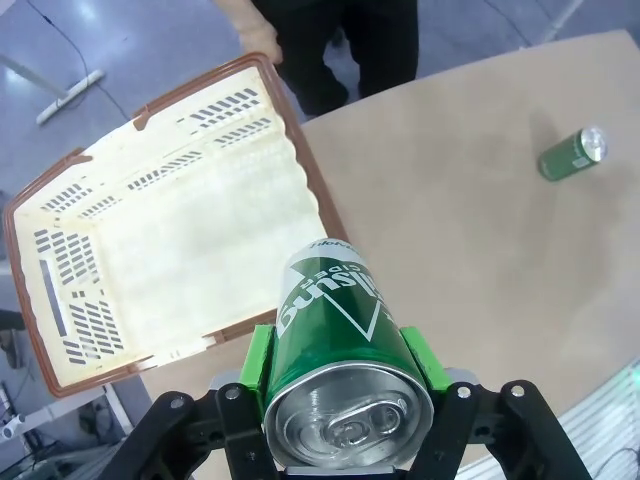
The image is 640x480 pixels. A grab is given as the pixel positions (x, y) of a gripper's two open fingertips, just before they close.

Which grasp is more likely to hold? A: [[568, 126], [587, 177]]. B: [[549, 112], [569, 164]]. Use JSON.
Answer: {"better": "A", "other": "slips"}

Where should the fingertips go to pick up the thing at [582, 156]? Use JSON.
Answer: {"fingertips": [[570, 127], [592, 174]]}

